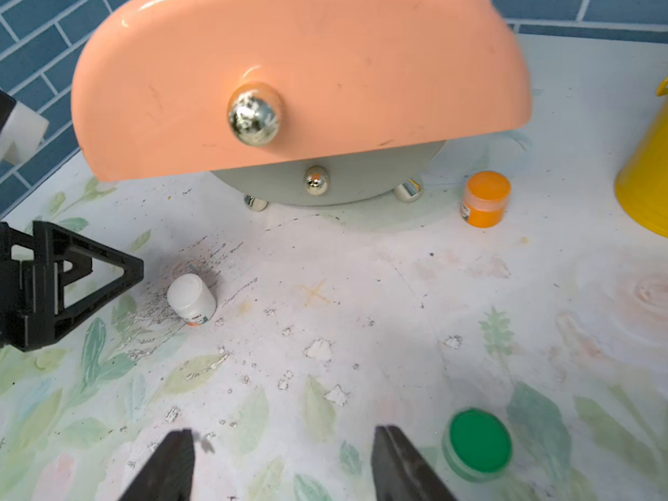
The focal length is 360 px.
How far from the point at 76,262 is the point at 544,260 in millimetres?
344

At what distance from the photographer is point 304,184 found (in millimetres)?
322

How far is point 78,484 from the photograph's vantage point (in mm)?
259

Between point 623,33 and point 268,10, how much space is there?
0.530m

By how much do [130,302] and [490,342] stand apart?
1.058 feet

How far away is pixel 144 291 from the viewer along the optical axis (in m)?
0.350

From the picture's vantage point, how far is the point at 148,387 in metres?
0.296

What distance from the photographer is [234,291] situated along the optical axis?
33.8 centimetres

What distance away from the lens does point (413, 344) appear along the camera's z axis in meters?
0.298

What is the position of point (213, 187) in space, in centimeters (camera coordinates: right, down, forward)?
(-14.6, -7.1, 42.0)

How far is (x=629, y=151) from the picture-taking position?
14.94 inches

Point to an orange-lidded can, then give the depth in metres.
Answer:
(485, 199), 0.323 metres

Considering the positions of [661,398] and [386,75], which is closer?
[386,75]

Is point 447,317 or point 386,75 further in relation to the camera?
point 447,317

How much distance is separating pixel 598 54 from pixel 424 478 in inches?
21.03

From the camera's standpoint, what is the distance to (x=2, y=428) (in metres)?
0.286

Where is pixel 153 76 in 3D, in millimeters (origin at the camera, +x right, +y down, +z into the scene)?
(-73, -66, 134)

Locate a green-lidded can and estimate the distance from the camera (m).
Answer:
(478, 446), 0.227 m

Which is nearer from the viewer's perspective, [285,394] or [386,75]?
[386,75]
